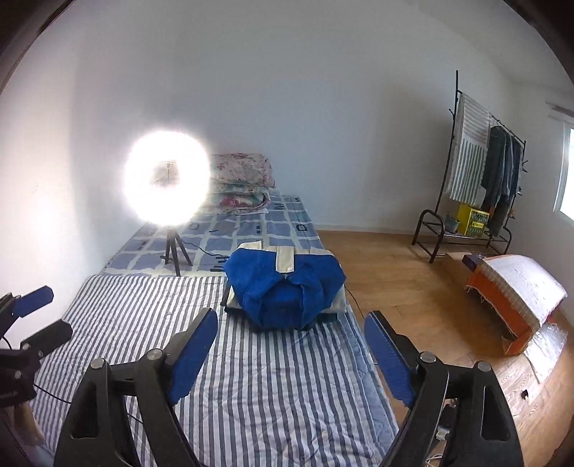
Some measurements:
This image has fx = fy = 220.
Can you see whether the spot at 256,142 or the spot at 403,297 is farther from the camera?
When the spot at 256,142 and the spot at 403,297 are compared by camera distance, the farther is the spot at 256,142.
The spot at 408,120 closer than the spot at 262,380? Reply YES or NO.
NO.
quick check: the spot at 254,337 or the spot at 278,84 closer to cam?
Comparing how far the spot at 254,337 and the spot at 278,84 are from the camera, the nearer is the spot at 254,337.
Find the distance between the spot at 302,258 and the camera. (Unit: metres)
The spot at 302,258 appears at a camera distance of 0.70m.
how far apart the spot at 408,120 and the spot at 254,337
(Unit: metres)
The Euclidean distance from the spot at 408,120 to the spot at 254,337 measures 2.12m.
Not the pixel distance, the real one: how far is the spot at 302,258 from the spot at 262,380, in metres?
The direct distance between the spot at 302,258 and the spot at 262,380 works out to 0.39m.
